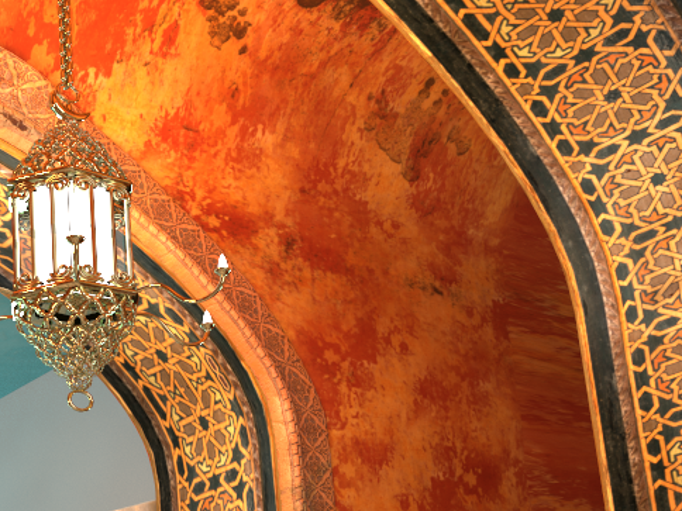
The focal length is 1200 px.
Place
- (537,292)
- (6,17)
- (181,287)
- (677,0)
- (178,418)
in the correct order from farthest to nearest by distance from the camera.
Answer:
(537,292), (178,418), (181,287), (6,17), (677,0)

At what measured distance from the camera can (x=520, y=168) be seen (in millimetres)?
5150

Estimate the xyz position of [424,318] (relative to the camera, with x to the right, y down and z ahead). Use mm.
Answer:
(535, 402, 7651)

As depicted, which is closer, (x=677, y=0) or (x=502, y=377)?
(x=677, y=0)

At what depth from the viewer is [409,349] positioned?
24.5 ft

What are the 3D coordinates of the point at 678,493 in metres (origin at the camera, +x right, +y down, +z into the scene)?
(1.34, 0.94, 4.56)

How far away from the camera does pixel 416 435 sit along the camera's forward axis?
7224mm

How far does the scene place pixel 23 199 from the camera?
488 centimetres

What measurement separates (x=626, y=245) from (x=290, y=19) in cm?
263

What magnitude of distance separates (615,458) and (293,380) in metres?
2.35

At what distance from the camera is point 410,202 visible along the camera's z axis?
7.77 m

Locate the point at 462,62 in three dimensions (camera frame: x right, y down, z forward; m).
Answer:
(0.48, -0.77, 4.97)

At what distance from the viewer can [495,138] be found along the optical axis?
16.8 feet

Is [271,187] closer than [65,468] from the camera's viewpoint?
Yes

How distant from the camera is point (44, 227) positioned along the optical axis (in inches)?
189

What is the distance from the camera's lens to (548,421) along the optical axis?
321 inches

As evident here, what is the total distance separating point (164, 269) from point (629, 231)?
8.57 feet

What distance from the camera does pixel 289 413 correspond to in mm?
6514

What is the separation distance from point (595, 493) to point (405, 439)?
187 cm

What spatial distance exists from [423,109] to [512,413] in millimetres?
2073

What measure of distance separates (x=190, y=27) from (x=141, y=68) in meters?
0.33

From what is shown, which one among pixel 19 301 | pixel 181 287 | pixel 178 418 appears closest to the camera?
pixel 19 301

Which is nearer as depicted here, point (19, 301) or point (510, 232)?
point (19, 301)
